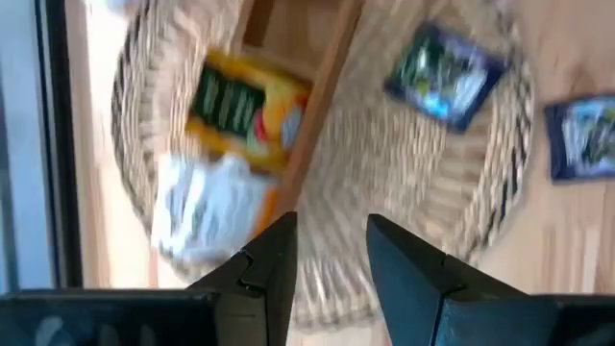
Rotate this image 180 degrees: would the yellow-orange packet at (244, 106) then appear higher than the white packet at (208, 216)?
no

Could the gripper sweep through the whole left half of the photo and hit the white packet at (208, 216)?
yes

